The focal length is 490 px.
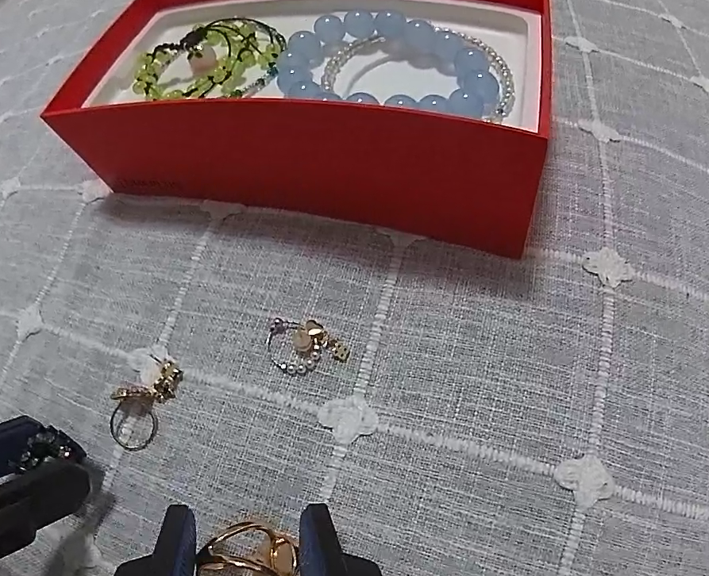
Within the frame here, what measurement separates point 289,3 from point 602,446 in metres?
0.197

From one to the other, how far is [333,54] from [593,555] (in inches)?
7.03

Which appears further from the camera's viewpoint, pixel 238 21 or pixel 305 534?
pixel 238 21

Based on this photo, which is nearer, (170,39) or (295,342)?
(295,342)

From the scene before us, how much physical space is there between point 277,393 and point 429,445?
4.8 cm

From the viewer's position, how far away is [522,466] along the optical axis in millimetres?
122

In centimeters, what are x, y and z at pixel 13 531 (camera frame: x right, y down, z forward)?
(-9.0, 6.3, 9.4)

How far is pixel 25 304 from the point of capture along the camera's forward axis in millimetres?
179

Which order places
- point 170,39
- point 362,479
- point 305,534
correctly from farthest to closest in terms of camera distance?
point 170,39 > point 362,479 > point 305,534

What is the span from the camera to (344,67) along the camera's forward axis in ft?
0.532

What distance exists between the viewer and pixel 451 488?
0.401 feet

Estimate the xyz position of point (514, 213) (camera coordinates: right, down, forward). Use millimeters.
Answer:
(47, -23, 138)

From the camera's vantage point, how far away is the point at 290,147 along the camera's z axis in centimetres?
14.6

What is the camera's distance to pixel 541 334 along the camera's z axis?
141mm

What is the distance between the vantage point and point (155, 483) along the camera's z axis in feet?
0.438

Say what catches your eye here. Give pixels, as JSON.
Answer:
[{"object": "gold openwork ring", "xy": [249, 568]}]

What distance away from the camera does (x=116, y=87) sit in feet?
0.598

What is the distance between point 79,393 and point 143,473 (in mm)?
43
